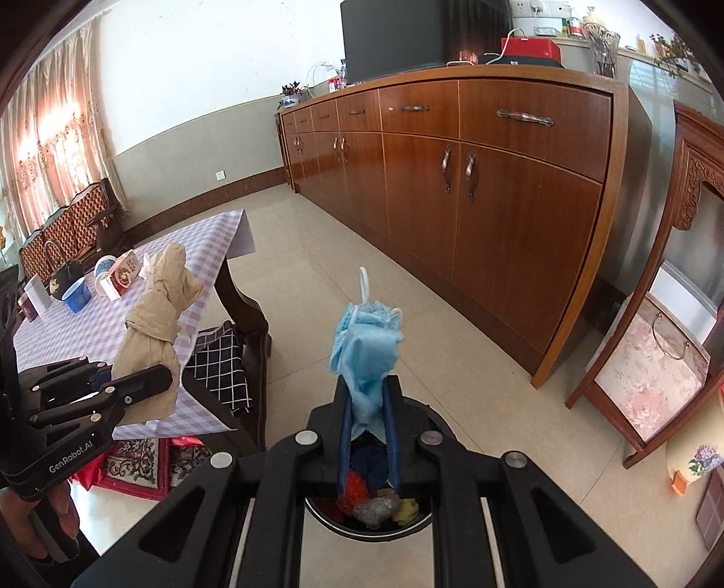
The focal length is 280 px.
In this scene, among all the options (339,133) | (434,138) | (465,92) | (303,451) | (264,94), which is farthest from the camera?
(264,94)

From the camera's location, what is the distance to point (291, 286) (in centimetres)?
114.2

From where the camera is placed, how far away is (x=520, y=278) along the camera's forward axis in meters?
0.602

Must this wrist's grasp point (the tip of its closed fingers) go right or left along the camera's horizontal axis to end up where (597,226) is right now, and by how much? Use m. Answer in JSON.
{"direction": "right", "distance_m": 0.426}

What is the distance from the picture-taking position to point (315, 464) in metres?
0.069

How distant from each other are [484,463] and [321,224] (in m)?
1.680

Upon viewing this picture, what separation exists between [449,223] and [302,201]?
1609 mm

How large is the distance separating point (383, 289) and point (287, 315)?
0.377m

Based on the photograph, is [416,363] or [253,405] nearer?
[253,405]

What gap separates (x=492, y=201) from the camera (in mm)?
586

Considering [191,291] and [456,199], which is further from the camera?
[456,199]

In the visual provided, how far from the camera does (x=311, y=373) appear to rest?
31.08 inches

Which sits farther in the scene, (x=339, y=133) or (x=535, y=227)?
(x=339, y=133)

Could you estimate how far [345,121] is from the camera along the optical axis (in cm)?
101.7

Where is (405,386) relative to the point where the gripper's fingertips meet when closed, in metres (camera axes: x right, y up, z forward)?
(0.106, -0.164, 0.599)

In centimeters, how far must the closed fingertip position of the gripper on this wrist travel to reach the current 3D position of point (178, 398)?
24.5

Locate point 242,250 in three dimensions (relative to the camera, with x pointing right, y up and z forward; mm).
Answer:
(-335, 167, 696)

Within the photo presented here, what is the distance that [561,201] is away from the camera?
41.7 cm

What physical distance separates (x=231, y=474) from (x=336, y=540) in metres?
0.575

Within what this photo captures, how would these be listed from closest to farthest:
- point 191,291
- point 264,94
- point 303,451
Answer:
1. point 303,451
2. point 191,291
3. point 264,94

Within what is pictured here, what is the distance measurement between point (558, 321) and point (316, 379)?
657 millimetres

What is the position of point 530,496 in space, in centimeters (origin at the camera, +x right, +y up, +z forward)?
(4.0, -4.5, 4.7)

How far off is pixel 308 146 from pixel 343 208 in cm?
55.2

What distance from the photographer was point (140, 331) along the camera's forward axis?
13.8 centimetres

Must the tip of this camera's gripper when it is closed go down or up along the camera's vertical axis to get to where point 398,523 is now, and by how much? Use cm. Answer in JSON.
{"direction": "down", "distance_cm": 38.4}

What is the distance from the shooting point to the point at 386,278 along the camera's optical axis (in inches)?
43.79

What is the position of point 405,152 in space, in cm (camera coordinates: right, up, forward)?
(12.9, 51.7, 78.8)
